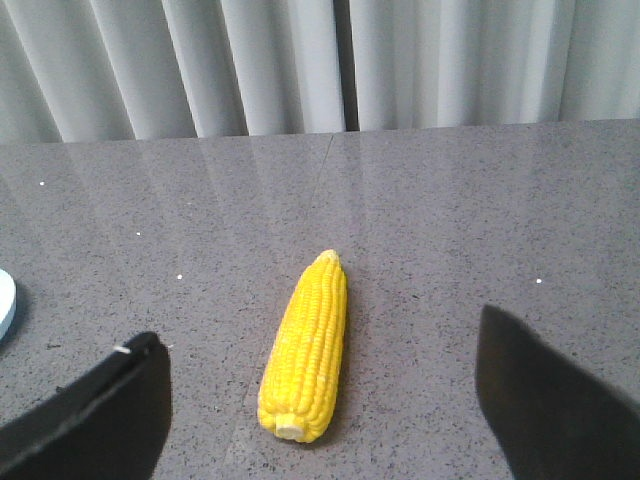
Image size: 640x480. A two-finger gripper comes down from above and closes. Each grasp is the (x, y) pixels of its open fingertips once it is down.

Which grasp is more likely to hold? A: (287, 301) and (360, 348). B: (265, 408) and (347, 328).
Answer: A

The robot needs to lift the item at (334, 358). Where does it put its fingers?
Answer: [[276, 332], [358, 337]]

